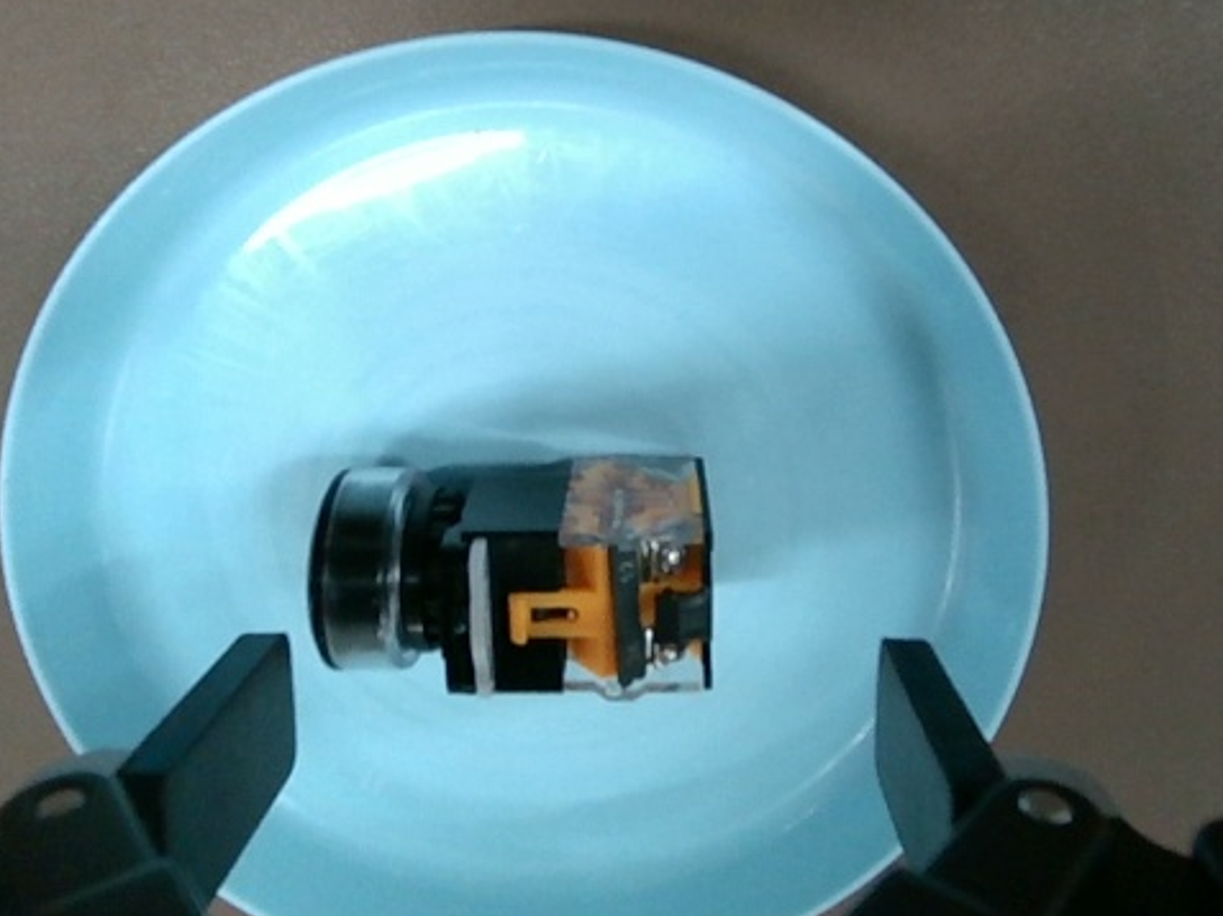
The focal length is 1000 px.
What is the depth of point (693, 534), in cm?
15.9
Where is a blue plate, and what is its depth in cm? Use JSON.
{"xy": [493, 242], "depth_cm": 17.4}
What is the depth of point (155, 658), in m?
0.190
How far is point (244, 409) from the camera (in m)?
0.181
